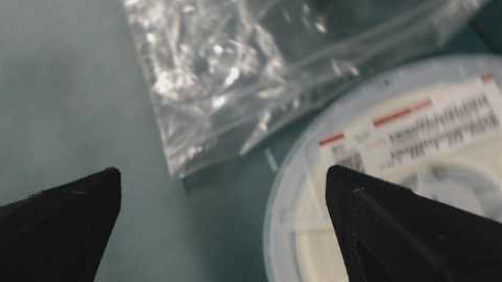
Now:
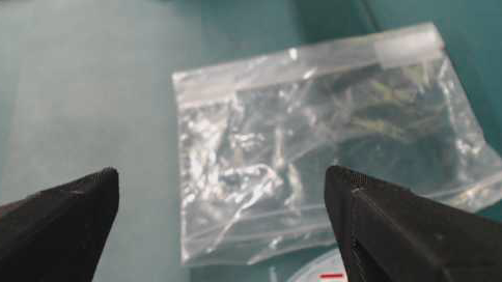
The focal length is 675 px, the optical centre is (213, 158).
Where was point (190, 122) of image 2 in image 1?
[140, 18]
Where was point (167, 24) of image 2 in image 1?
out of view
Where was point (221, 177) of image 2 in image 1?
[187, 68]
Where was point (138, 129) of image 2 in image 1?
[90, 44]
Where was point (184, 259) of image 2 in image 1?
[172, 172]
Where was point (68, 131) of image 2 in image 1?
[22, 72]
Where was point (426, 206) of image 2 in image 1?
on the gripper
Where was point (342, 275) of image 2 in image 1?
[341, 134]
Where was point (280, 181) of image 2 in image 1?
[252, 51]
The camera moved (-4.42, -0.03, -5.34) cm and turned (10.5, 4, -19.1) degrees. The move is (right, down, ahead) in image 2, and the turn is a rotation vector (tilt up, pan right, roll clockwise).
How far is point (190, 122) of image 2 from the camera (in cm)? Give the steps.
Same point in image 1: (140, 18)
Lens distortion: small
With the camera's turn undone = (140, 18) rotated by (-10.5, -4, 19.1) degrees = (124, 117)
Disparity in x = 124 - 190 = -66 px
Pixels from centre = 124 - 213 = -89 px
Depth = (focal length · move right - pixels from centre · move ahead) / disparity = (675 · (-4.42) - (-89) · (-5.34)) / (-66) = (-2983.5 - 475.26) / (-66) = -3458.76 / (-66) = 52.4 cm
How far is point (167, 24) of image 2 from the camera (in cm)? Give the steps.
Same point in image 1: out of view, so can't triangulate
Depth by eye ≈ 63.6 cm
